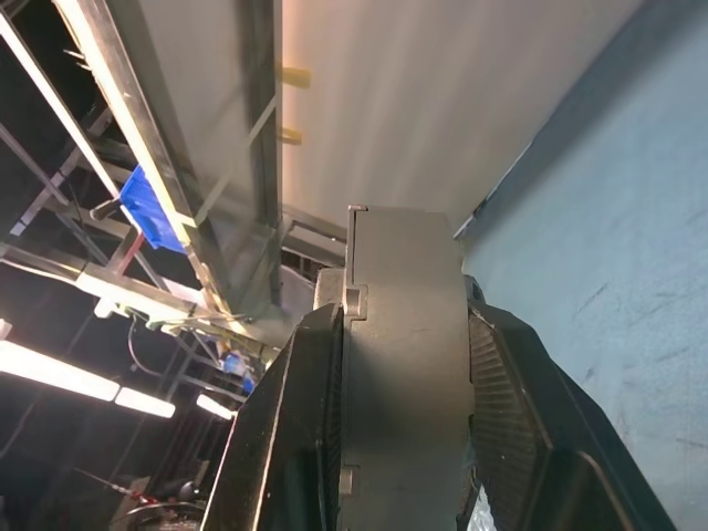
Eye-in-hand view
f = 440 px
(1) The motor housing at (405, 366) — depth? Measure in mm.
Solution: The motor housing at (405, 366) sits about 85 millimeters away.
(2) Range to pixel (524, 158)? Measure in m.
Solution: It's roughly 0.666 meters from the lens.
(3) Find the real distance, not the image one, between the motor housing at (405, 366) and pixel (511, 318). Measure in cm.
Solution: My estimate is 2.3 centimeters.
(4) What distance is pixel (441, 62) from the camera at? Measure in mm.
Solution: That's 611 millimeters.
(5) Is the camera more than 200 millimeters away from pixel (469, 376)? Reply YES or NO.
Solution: NO
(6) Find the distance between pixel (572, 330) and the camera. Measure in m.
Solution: The camera is 0.351 meters from pixel (572, 330).
